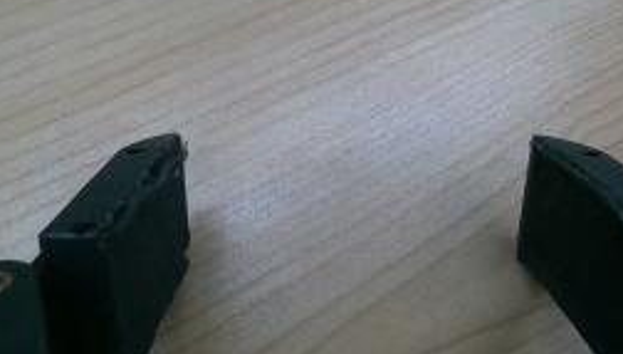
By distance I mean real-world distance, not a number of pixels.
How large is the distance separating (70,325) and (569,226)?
7.1 centimetres

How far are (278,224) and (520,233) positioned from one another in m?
0.047

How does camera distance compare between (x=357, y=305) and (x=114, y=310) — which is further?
(x=357, y=305)

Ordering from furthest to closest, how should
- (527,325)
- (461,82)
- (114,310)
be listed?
(461,82) > (527,325) > (114,310)

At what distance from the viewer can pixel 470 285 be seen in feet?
0.341

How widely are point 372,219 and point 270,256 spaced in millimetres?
22

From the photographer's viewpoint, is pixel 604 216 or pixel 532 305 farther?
pixel 532 305

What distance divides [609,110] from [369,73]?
2.16 inches

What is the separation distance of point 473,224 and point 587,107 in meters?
0.041

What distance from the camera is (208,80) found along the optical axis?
12.4 centimetres

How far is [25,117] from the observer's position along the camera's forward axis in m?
0.118

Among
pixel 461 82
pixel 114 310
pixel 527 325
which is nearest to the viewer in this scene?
pixel 114 310

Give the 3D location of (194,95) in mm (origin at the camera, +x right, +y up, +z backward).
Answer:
(-27, 19, -122)

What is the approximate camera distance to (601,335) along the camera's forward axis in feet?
0.248

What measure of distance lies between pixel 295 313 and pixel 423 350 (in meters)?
0.024

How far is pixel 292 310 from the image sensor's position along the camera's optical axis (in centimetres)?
10.1

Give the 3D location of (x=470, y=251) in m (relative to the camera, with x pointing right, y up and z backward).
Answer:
(0.031, -0.014, -0.107)

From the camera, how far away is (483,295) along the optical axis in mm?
103

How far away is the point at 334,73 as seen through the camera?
0.125m

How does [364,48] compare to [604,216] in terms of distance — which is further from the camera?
[364,48]

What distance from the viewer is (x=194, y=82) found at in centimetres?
12.3

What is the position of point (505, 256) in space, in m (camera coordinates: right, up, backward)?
(0.038, -0.015, -0.107)

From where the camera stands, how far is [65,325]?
0.068 metres
